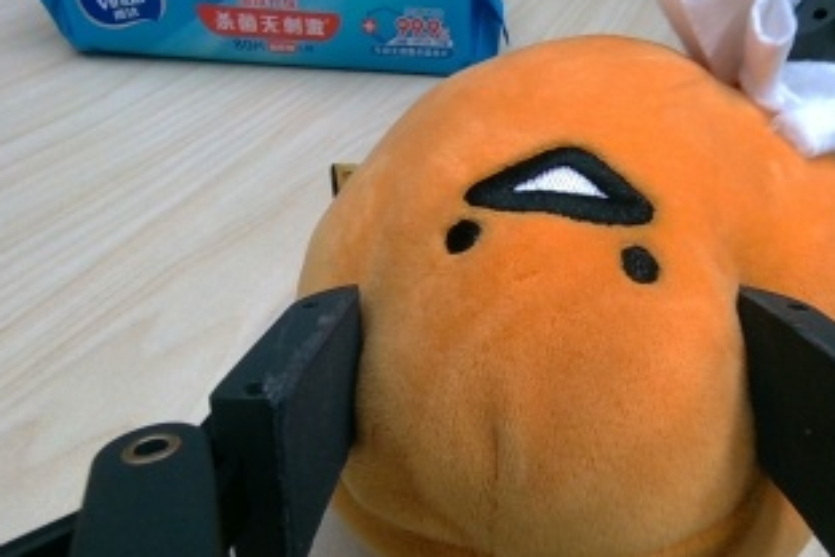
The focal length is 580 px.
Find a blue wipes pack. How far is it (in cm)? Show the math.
Position in the image: (365, 17)
Edges: (54, 20), (501, 20)
Size in pixels = 501 - 54 = 447 px
Physical size ~ 20.0 cm
Depth = focal length * physical size / size in pixels = 580 * 20.0 / 447 = 26.0 cm
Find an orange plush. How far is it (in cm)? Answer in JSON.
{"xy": [552, 226], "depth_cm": 8.3}
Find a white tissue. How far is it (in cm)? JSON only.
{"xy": [731, 9], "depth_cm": 12.0}
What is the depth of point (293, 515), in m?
0.065
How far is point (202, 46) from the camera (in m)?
0.266
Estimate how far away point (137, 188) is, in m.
0.211
